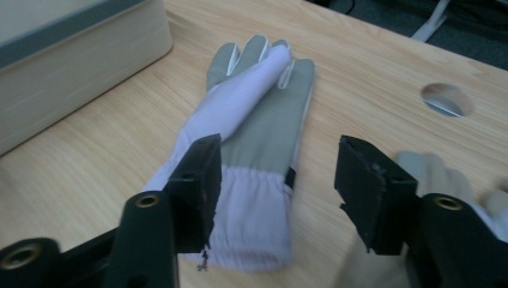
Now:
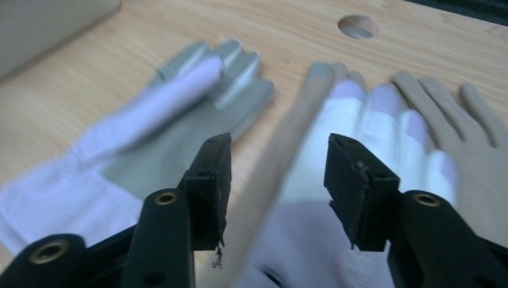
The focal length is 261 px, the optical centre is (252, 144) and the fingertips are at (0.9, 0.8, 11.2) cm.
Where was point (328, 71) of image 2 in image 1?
[422, 165]
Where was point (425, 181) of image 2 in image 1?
out of view
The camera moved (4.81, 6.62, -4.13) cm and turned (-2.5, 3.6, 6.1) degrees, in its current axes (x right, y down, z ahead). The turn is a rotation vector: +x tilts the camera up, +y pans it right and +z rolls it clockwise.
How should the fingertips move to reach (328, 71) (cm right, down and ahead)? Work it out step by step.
Same point in image 1: (422, 165)
Lens distortion: small
With the camera's turn undone = (422, 165) rotated by (2.5, -3.6, -6.1) degrees = (400, 136)
Parallax in x = 400 − 328 = 72 px
Pixels from centre = 400 − 252 = 148 px
Depth = (focal length × move right − pixels from centre × move ahead) ÷ parallax = (261 × 4.81 − 148 × (-4.13)) ÷ 72 = (1255.41 − (-611.24)) ÷ 72 = 1866.65 ÷ 72 = 25.9 cm
Right of the camera = (x − centre x) × depth ÷ focal length = (328 − 252) × 25.9 ÷ 261 = 7.5 cm
Down from the camera = (y − centre y) × depth ÷ focal length = (71 − 144) × 25.9 ÷ 261 = -7.2 cm
From the fingertips = (right, down, depth) − fingertips = (7.5, -7.2, 25.9) − (0.9, 0.8, 11.2) = (6.6, -8.0, 14.7) cm
If I closed now, would that point be between the fingertips? no
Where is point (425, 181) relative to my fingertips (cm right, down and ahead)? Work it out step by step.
Same point in image 1: out of view, so can't triangulate
Depth by eye ≈ 17.3 cm
Right of the camera = (x − centre x) × depth ÷ focal length = (425 − 252) × 17.3 ÷ 261 = 11.5 cm
Down from the camera = (y − centre y) × depth ÷ focal length = (181 − 144) × 17.3 ÷ 261 = 2.5 cm
From the fingertips = (right, down, depth) − fingertips = (11.5, 2.5, 17.3) − (0.9, 0.8, 11.2) = (10.6, 1.7, 6.1) cm
If I closed now, would that point be between the fingertips? no
